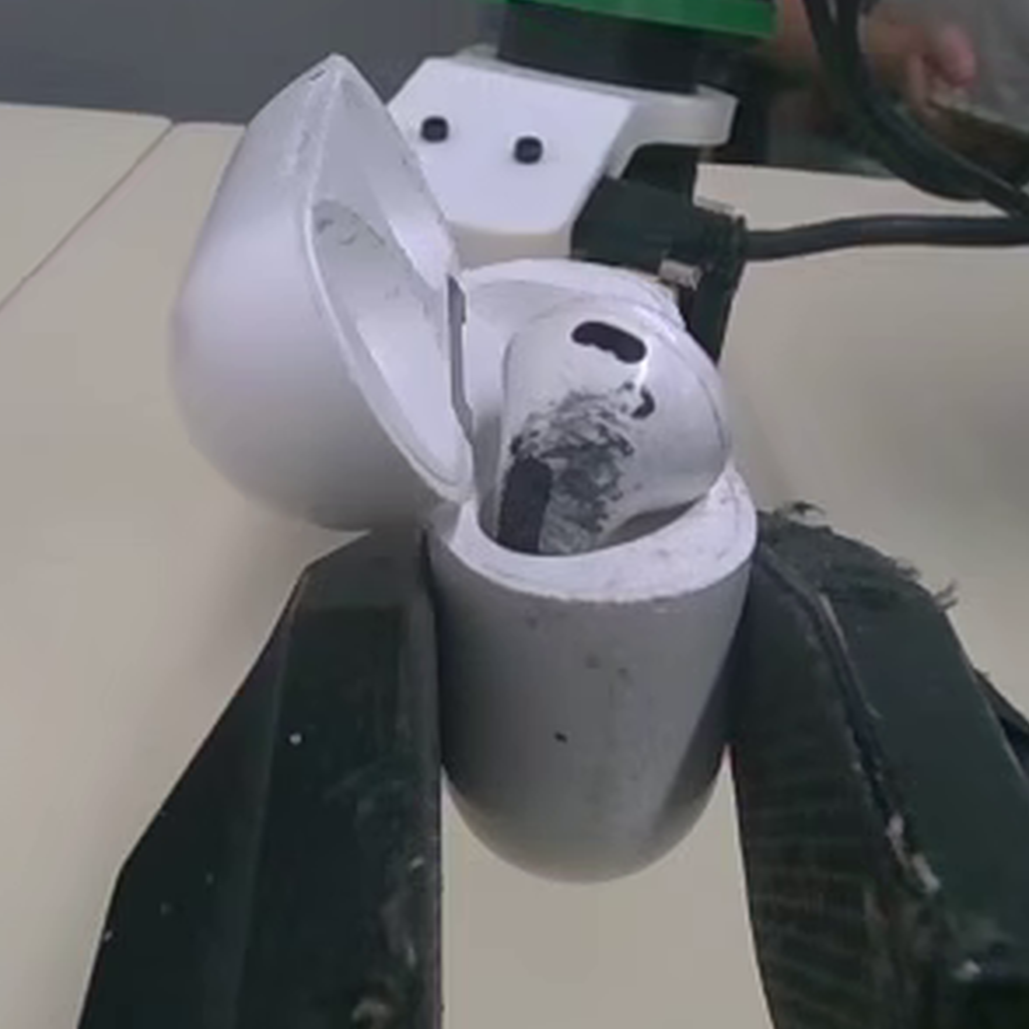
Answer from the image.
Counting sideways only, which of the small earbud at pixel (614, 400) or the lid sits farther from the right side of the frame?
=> The lid.
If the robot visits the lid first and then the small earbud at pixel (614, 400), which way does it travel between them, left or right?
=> Right.
